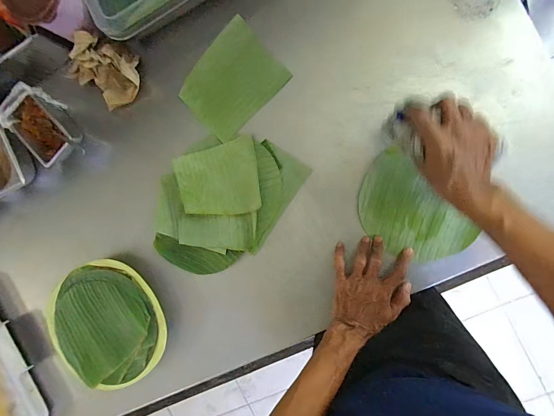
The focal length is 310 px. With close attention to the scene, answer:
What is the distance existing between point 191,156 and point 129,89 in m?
0.173

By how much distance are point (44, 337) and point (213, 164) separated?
0.547m

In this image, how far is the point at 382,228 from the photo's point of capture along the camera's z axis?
1.687ft

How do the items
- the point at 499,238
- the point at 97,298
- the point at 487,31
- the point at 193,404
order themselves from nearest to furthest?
the point at 499,238 → the point at 487,31 → the point at 97,298 → the point at 193,404

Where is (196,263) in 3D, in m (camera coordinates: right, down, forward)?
(-0.150, 0.104, 0.583)

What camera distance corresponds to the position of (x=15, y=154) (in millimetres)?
570

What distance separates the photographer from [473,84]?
0.482 m

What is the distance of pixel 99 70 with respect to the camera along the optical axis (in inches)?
21.98

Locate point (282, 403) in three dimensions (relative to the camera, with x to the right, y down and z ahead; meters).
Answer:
(0.007, 0.256, 0.410)

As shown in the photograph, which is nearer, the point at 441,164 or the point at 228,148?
the point at 441,164

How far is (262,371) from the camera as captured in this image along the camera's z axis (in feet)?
5.342

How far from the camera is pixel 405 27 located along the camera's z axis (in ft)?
1.646

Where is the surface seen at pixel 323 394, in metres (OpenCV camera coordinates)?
(0.063, 0.250, 0.418)

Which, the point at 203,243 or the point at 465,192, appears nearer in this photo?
the point at 465,192

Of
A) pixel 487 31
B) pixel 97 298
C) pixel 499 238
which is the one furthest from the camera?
pixel 97 298

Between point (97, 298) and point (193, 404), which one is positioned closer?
point (97, 298)

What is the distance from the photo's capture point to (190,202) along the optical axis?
551 millimetres

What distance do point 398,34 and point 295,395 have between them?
0.563m

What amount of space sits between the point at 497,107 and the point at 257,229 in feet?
1.378

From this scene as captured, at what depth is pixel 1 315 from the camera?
670 mm

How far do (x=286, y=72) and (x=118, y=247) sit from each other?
556 mm

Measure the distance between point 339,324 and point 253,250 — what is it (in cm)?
18.9

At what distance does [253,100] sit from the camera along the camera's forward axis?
1.760 feet
